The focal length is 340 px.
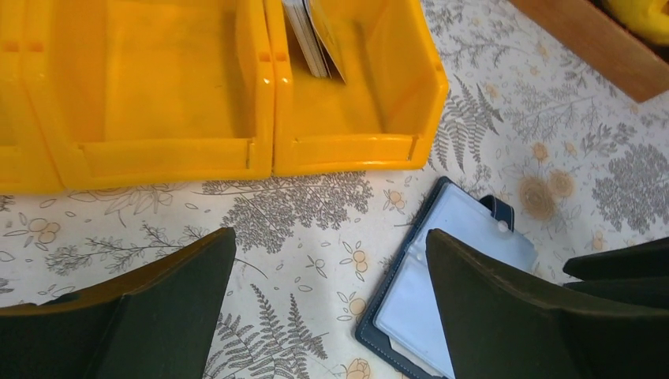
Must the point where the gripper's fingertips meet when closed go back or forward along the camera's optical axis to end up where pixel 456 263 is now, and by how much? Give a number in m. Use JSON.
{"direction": "back", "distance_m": 0.035}

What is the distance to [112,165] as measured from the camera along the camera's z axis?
0.194 metres

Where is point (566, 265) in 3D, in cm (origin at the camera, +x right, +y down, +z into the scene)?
(18.3, 5.8, 26.7)

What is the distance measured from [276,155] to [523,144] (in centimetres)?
26.8

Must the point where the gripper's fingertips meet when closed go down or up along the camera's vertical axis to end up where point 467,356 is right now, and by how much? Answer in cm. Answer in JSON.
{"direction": "down", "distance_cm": 3.3}

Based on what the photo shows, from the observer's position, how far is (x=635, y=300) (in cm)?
20.5

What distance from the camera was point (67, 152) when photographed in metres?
0.183

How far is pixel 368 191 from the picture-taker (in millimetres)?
282

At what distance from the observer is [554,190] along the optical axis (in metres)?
0.342

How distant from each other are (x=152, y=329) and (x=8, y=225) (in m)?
0.198

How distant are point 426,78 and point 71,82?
223 millimetres

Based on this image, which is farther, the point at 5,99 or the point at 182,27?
the point at 182,27

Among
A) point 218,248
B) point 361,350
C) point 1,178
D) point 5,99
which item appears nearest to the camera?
point 218,248

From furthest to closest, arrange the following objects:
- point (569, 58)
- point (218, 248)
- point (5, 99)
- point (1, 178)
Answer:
point (569, 58) → point (1, 178) → point (5, 99) → point (218, 248)

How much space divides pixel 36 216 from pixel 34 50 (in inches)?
4.07

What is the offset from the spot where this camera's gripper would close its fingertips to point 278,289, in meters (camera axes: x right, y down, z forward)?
(-0.039, 0.049, 0.088)

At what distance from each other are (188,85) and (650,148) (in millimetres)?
522

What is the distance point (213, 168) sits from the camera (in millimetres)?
215

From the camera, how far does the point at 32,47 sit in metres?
0.166

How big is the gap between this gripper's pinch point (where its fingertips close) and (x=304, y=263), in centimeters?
10.6

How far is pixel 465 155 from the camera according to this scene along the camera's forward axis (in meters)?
0.323

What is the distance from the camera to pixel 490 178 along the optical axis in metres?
0.324

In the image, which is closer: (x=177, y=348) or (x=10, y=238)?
(x=177, y=348)

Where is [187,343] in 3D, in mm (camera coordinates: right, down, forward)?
(-45, 45, 101)

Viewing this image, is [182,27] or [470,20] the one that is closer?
[182,27]

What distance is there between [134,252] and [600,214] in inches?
16.87

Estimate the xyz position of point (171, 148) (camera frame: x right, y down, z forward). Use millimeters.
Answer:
(-97, -26, 198)
